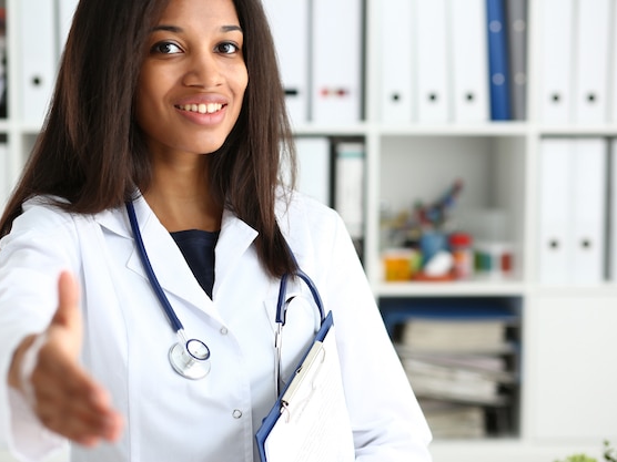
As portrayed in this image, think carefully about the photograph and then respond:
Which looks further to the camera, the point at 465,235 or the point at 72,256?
the point at 465,235

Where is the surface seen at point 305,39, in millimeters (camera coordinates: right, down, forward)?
(-7, -502, 2340)

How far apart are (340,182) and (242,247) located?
46.8 inches

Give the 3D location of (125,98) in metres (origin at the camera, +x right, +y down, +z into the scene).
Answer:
(-0.24, -0.17, 1.16)

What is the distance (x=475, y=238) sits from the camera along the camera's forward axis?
2.69m

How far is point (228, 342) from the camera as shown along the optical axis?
117 centimetres

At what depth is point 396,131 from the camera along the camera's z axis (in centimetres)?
240

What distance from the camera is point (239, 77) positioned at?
124 cm

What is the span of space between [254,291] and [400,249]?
1.35 metres

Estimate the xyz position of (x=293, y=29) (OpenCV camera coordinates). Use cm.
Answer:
(-4, -52, 232)

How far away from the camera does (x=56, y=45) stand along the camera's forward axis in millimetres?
2300

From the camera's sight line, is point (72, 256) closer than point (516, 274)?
Yes

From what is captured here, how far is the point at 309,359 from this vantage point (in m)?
1.14

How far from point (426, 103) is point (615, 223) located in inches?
23.9

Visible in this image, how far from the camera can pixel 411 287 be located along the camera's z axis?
2.44 meters

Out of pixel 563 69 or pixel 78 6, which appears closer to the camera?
pixel 78 6

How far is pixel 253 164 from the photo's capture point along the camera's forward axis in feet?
4.26

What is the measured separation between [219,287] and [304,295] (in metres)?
0.12

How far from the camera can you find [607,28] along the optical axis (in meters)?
2.39

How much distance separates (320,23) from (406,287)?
29.2 inches

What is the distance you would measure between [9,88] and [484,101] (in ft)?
4.10
